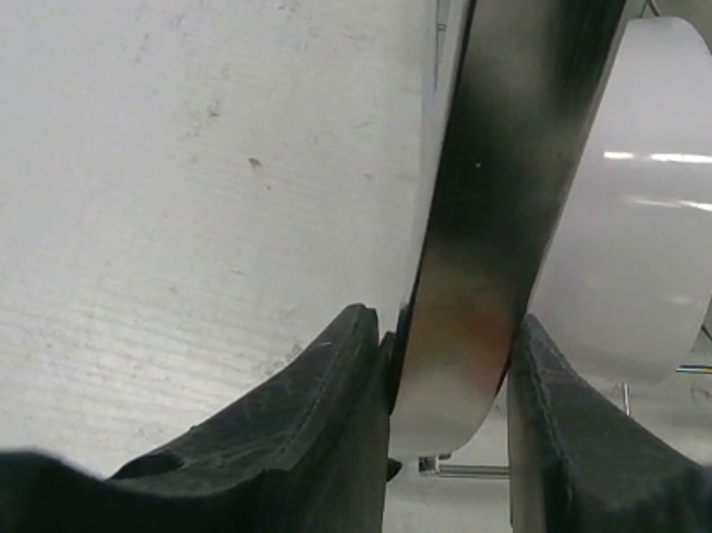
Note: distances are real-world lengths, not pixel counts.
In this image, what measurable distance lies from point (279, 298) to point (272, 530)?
0.741 ft

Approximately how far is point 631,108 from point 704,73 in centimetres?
2.1

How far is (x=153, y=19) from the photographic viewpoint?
319 millimetres

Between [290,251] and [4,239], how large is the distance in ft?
0.330

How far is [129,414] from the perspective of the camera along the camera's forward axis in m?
0.276

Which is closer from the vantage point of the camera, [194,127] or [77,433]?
[77,433]

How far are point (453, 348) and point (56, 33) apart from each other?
0.261 m

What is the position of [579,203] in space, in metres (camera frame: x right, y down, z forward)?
(0.053, -0.015, 0.170)

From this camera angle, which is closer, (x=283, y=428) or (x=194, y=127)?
(x=283, y=428)

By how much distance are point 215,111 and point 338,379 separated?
0.225 m

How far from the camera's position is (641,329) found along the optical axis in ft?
0.579

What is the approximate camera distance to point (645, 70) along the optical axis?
6.85 inches

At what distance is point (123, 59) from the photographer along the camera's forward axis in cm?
31.3

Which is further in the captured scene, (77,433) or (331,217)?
(331,217)

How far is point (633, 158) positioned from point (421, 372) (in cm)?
8.4

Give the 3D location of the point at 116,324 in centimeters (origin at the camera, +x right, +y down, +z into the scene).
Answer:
(-8.4, 2.0, 28.4)

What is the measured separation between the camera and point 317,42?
32.3 centimetres

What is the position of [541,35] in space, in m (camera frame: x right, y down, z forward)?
(0.020, -0.025, 0.078)

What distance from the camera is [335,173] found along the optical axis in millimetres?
307

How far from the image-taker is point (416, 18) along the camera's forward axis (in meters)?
0.331

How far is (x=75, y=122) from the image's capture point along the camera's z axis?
0.999 feet

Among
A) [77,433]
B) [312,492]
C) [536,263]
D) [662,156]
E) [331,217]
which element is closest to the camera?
[312,492]

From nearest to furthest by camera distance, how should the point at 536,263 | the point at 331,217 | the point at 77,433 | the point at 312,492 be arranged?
1. the point at 312,492
2. the point at 536,263
3. the point at 77,433
4. the point at 331,217
